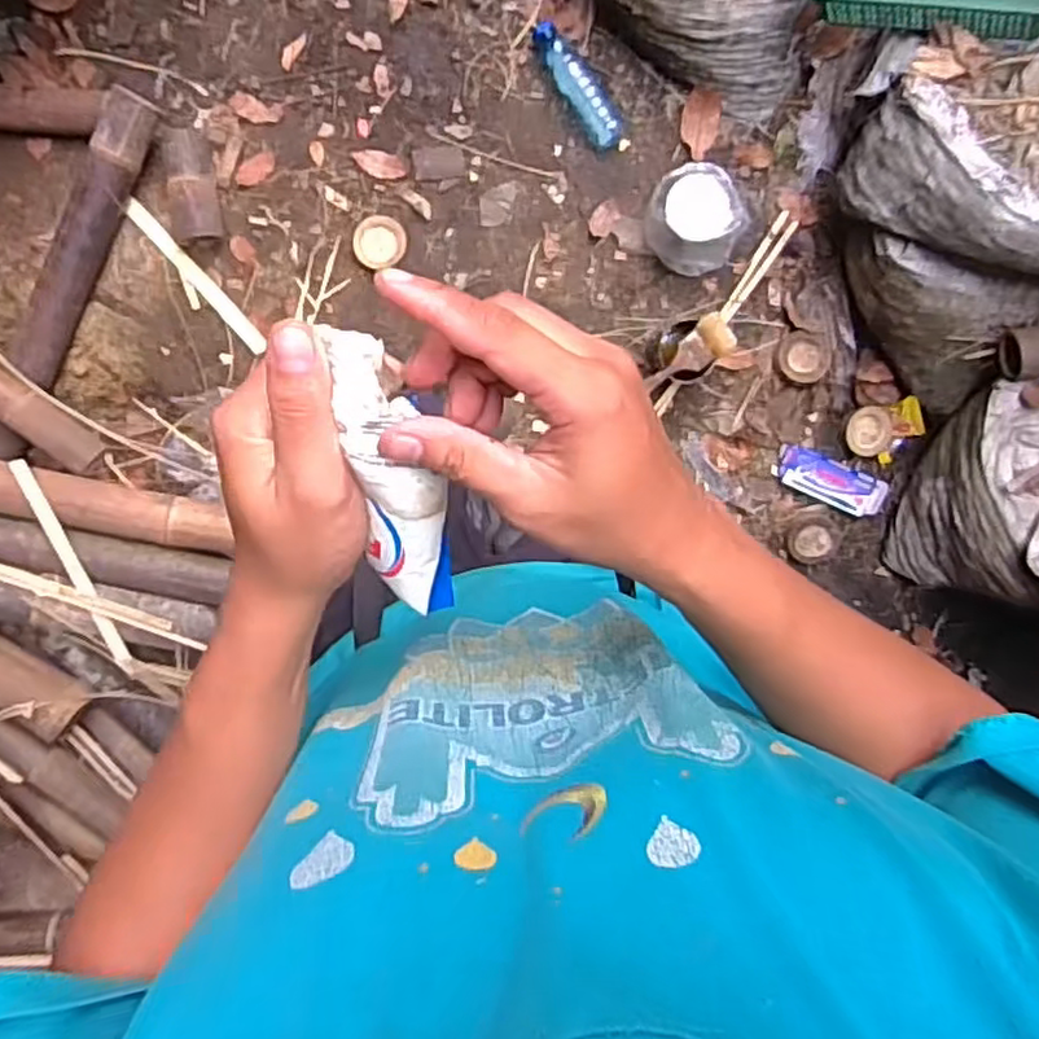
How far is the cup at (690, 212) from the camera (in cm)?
137.9
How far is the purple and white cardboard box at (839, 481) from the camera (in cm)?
151.5
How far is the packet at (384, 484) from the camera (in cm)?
35.1
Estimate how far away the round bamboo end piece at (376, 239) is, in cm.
140.7
